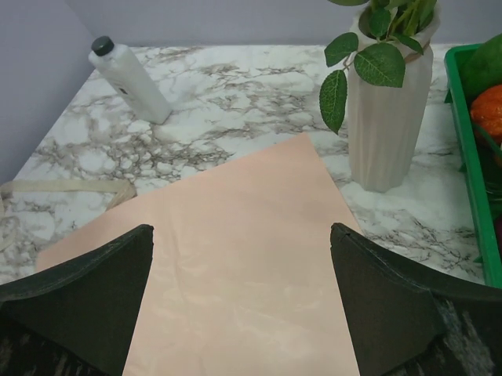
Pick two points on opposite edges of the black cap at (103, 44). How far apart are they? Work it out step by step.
Actual span ≈ 3.5 cm
Edge pixels: (94, 52), (111, 39)
Span in pixels = √((111 - 94)² + (52 - 39)²) = 21 px
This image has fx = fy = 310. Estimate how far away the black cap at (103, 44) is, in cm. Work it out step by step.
Distance from the camera = focal length × actual span / span in pixels = 310 × 3.5 / 21 = 51.7 cm
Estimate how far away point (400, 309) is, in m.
0.077
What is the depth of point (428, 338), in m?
0.065
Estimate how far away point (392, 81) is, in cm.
22.4
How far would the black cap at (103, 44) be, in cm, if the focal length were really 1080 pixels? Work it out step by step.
Distance from the camera = focal length × actual span / span in pixels = 1080 × 3.5 / 21 = 180.0 cm
